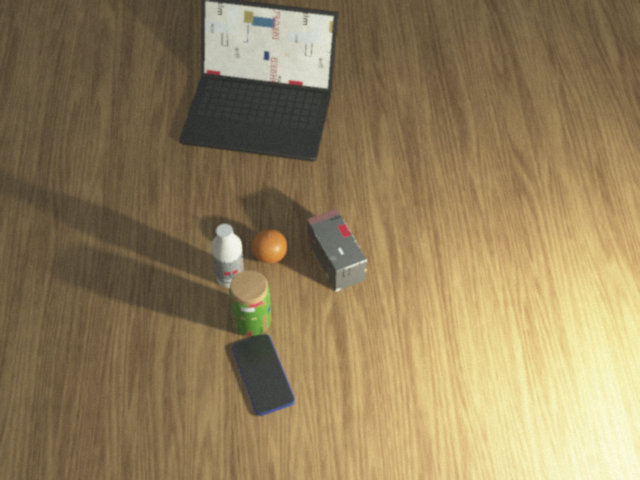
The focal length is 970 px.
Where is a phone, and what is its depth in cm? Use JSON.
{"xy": [263, 375], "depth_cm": 177.4}
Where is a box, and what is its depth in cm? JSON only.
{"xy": [336, 249], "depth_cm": 186.1}
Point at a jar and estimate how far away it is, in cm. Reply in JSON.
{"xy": [250, 303], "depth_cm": 173.7}
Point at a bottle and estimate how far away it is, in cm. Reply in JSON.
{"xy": [226, 255], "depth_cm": 180.8}
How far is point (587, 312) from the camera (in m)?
1.86
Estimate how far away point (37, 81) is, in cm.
222.1
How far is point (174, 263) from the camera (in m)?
1.93
